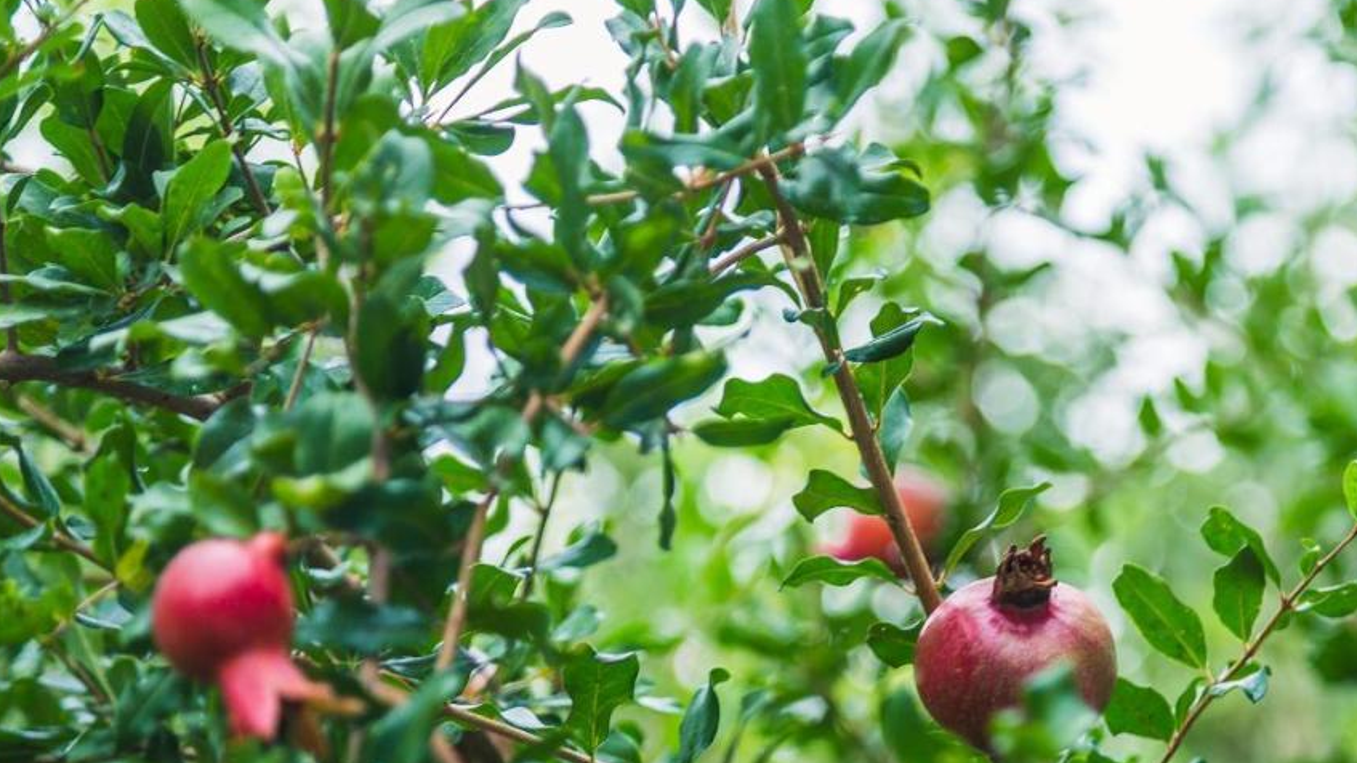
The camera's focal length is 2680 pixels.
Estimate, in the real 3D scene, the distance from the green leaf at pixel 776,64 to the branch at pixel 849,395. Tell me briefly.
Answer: Straight line: 167 mm.
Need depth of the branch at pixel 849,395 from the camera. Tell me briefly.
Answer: That's 1107 mm.
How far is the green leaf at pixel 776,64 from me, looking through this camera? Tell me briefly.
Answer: Estimated at 982 mm.
